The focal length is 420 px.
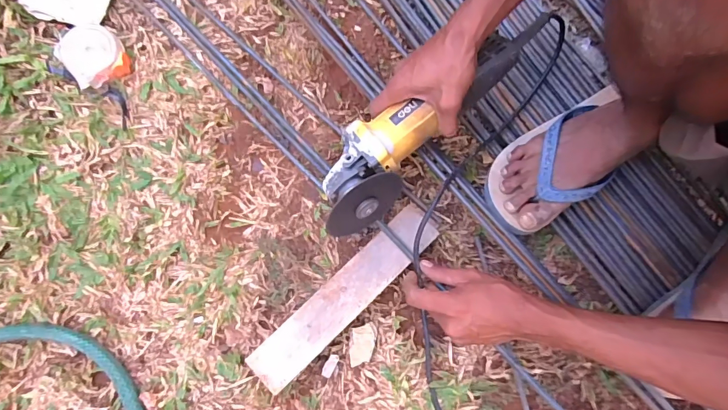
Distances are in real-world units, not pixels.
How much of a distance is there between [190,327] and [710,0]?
0.58 metres

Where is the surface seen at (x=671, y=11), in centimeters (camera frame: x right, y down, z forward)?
(12.2, -7.7, 16.7)

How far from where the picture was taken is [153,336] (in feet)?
1.84

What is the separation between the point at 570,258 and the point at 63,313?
0.69 m

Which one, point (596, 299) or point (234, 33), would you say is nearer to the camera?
point (596, 299)

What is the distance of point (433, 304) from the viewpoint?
45.7 centimetres

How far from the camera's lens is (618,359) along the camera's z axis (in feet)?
1.30

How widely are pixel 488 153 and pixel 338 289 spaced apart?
27.9 cm

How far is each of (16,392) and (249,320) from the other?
1.058 feet

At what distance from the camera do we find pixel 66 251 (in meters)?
0.57

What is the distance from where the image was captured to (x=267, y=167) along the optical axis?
0.59m

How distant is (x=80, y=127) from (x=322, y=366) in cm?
46.0

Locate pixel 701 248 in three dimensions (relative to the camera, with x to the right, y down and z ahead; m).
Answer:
(0.430, 0.055, 0.534)

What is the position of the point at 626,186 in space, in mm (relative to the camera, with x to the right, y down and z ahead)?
(344, -24, 550)

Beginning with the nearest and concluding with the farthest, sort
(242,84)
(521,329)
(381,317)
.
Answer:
(521,329) → (381,317) → (242,84)

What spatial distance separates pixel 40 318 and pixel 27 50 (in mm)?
366

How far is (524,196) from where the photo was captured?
528 millimetres

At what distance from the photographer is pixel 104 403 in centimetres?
54.7

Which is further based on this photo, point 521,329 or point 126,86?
point 126,86

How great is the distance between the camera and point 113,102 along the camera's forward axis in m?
0.58

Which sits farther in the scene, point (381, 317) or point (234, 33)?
point (234, 33)

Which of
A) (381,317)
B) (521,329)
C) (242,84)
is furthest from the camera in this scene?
(242,84)

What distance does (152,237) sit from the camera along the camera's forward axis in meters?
0.57
